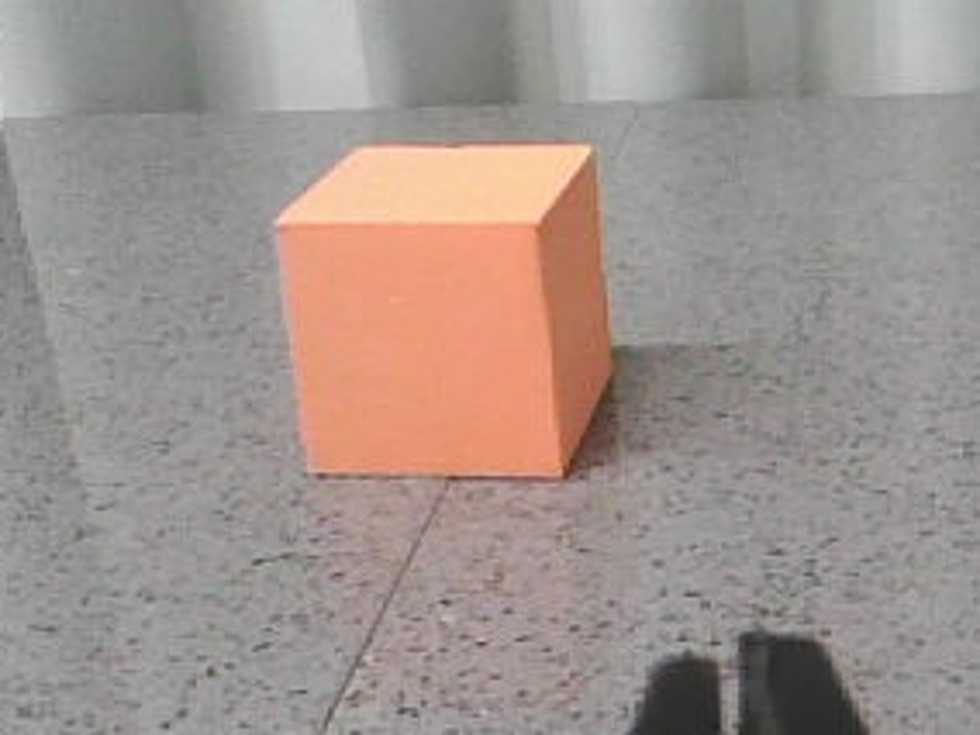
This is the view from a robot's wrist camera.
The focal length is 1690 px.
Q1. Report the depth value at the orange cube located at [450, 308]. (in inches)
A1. 14.8

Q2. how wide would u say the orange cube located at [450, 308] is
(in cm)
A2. 8.0

